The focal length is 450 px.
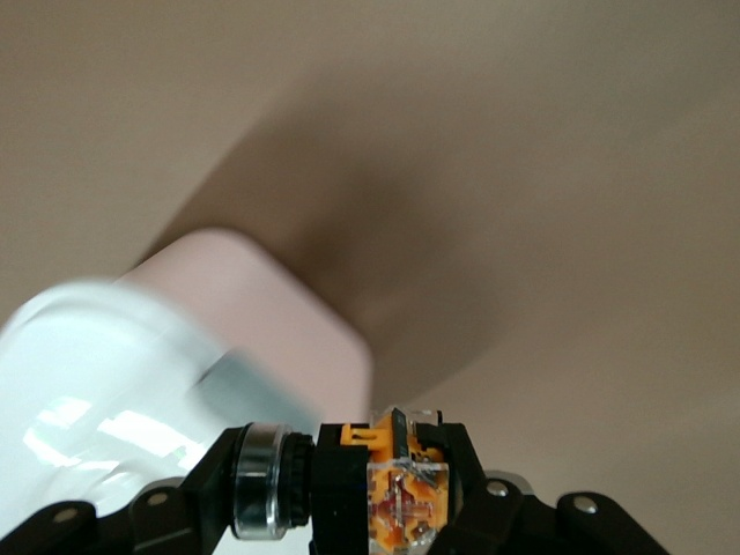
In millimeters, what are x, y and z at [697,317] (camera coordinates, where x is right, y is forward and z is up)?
(247, 336, -29)

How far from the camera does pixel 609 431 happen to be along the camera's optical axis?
1.327 ft

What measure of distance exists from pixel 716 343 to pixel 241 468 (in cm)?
37.4

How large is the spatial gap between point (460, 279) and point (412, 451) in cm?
22.6

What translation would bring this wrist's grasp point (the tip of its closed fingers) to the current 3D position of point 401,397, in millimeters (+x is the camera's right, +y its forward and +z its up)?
(38, 253, -50)

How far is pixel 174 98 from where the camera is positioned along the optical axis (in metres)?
0.31

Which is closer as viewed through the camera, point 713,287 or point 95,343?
point 95,343

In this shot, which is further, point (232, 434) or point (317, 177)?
point (317, 177)

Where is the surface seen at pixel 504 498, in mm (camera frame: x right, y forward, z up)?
(32, 107, -53)

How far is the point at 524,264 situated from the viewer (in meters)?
0.33

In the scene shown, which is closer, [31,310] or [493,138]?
[31,310]

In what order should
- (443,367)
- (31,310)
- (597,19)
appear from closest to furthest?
(31,310) < (597,19) < (443,367)

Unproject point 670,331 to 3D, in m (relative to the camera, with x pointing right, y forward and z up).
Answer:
(0.232, 0.346, -0.041)

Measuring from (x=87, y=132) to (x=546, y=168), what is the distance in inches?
12.97

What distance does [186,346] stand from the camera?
0.22 m

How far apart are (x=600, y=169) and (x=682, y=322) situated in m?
0.14

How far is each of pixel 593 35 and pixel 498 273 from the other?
164 millimetres

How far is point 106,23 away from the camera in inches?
11.33

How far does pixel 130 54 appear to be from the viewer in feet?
0.97

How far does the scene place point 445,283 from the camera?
35.1cm

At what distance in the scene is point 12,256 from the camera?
0.39 metres

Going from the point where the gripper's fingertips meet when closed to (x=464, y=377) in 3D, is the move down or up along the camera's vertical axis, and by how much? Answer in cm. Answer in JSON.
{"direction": "down", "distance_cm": 2.7}

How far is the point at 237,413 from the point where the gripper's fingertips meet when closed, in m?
0.09

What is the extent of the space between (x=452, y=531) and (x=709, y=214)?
0.31 m

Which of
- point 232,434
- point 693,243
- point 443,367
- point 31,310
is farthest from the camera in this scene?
point 443,367

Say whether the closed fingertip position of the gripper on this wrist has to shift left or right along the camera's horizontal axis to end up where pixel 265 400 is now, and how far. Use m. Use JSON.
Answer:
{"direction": "left", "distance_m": 0.045}

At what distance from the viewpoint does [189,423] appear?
0.24 m
